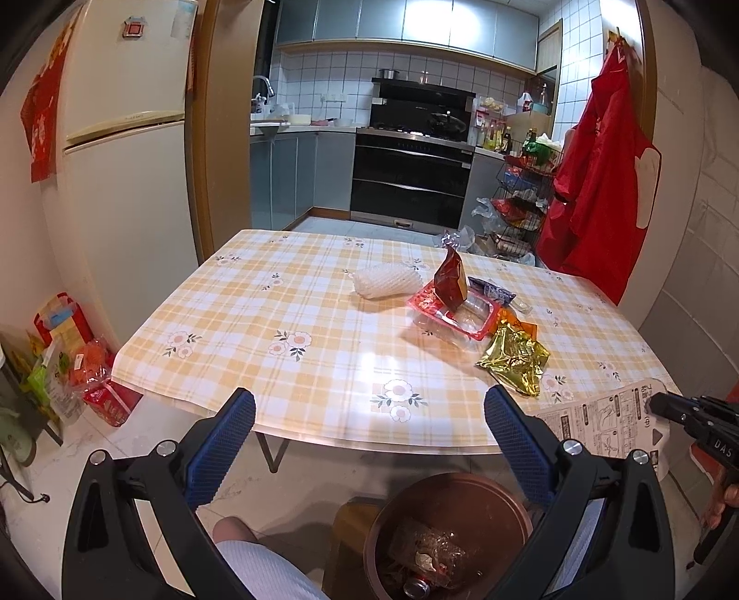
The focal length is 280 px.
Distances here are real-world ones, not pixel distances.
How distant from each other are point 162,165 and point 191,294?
1.847 ft

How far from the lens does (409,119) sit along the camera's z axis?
210.6 centimetres

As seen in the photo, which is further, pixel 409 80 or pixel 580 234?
pixel 409 80

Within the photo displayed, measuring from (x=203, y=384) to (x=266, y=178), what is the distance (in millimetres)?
1432

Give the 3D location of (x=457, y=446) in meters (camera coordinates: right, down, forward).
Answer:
(0.112, 0.174, 0.312)

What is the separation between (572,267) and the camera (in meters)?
0.820

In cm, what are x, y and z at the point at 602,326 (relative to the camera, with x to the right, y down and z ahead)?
(62.7, 5.3, 56.5)

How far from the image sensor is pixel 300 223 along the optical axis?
2.133 m

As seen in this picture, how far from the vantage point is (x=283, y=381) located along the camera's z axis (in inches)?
14.63

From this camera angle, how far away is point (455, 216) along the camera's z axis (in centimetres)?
217.7

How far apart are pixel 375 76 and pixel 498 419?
9.569 ft

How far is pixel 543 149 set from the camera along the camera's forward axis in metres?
1.198

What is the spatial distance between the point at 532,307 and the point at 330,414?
0.526 metres

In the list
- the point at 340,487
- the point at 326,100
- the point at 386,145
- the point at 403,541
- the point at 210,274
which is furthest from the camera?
the point at 326,100

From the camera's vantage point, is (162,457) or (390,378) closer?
(162,457)

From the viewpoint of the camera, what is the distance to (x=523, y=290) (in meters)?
0.659

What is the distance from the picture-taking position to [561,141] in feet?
3.818

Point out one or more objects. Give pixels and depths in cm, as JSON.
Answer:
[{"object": "table", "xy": [296, 323], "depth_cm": 47.1}]
